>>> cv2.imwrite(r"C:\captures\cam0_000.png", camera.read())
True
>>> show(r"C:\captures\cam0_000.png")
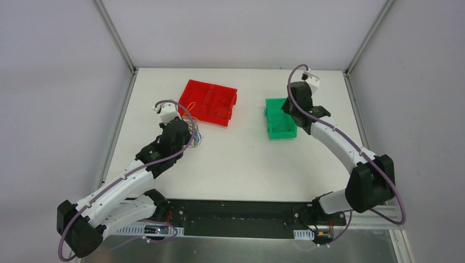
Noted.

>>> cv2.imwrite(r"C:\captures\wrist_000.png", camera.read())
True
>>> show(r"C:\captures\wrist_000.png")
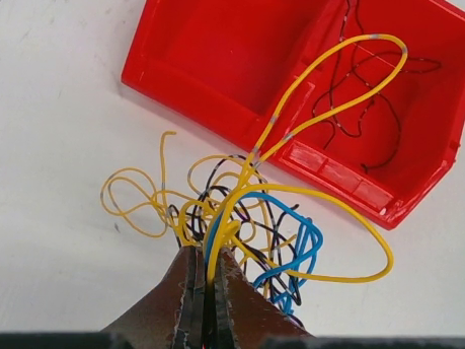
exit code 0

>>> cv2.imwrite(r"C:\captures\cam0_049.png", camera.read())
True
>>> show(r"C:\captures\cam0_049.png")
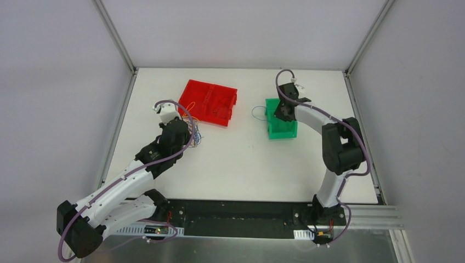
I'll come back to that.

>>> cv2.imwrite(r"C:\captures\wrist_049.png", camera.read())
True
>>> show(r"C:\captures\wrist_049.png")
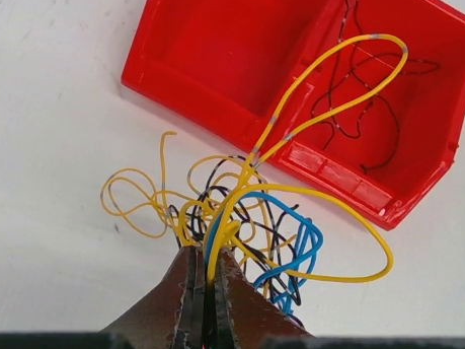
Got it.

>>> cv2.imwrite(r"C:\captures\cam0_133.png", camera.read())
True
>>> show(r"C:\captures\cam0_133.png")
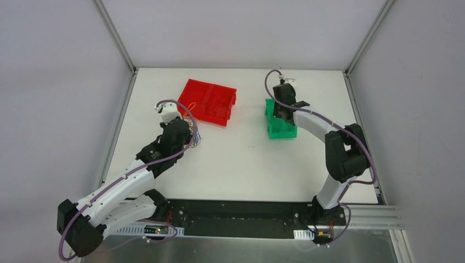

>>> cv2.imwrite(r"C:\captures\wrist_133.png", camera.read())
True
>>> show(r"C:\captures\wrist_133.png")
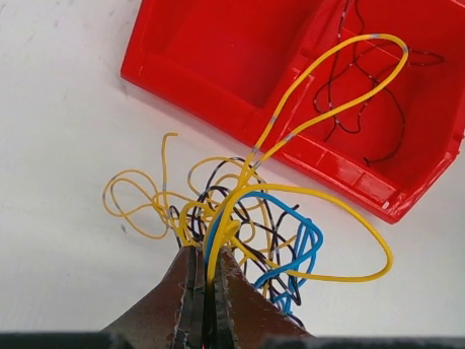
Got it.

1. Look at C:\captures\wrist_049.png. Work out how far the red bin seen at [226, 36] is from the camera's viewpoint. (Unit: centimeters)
40.2 cm.
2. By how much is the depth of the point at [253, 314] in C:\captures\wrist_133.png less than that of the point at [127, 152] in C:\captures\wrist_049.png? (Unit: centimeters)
26.1 cm.
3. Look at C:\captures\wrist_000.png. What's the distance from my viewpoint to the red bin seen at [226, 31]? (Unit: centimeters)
40.3 cm.
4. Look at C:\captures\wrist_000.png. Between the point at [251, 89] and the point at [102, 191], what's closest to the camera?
The point at [102, 191].
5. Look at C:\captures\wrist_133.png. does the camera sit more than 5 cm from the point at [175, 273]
Yes.
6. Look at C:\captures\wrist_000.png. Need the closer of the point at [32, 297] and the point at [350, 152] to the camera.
The point at [32, 297].
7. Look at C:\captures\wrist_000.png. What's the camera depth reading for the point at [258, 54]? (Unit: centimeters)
40.1 cm.
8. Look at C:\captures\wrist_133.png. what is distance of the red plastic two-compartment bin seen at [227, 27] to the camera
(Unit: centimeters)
40.2 cm.
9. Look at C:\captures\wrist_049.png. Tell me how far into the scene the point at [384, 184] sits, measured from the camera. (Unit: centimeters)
37.2 cm.
